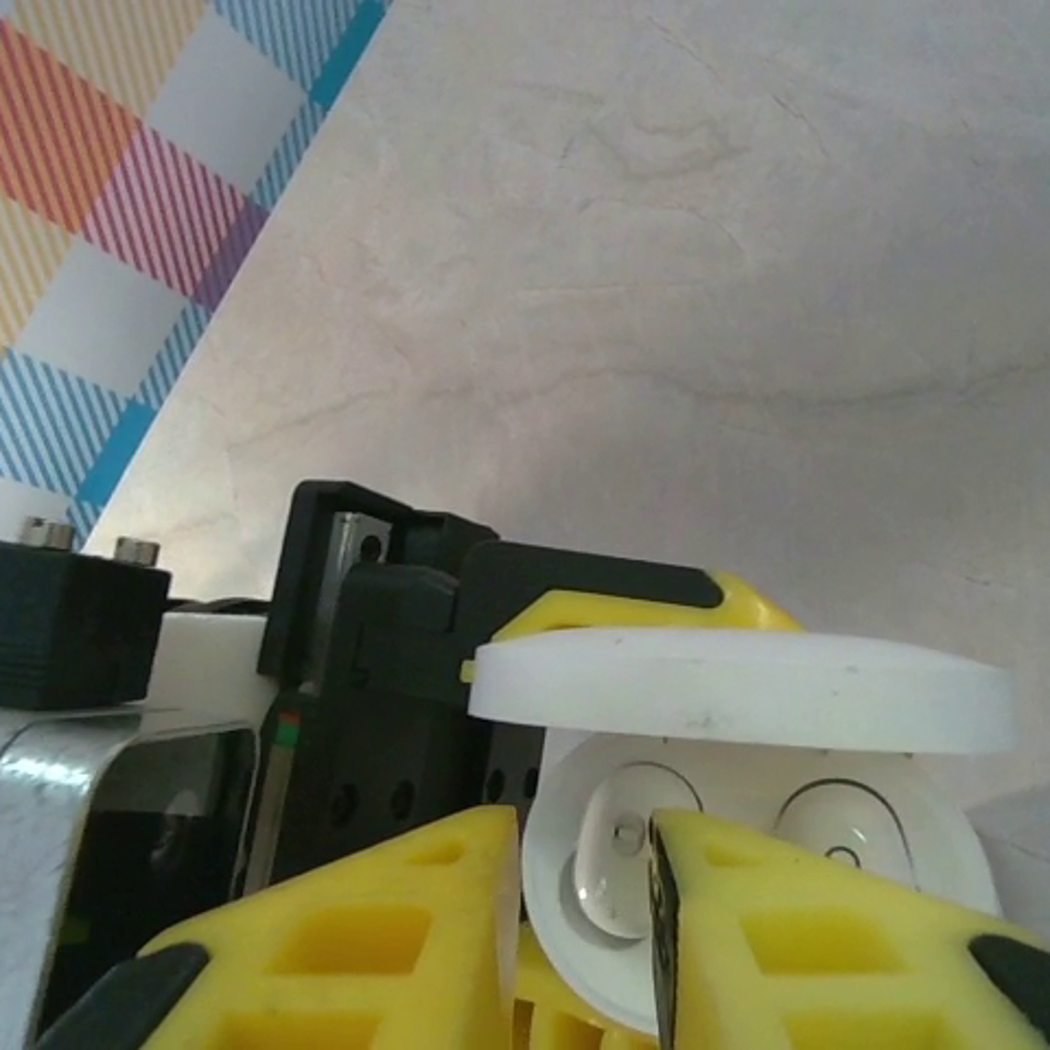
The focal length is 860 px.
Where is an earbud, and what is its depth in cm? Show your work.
Location: (611, 852)
Endpoints: (596, 924), (659, 765)
Size in the image = √((659 - 596)² + (924 - 765)²) = 171 px
Physical size ≈ 2.2 cm
Distance = focal length × physical size / size in the image = 860 × 2.2 / 171 = 11.1 cm
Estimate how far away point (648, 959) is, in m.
0.112
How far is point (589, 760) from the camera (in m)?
0.116
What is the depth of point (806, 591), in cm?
32.9
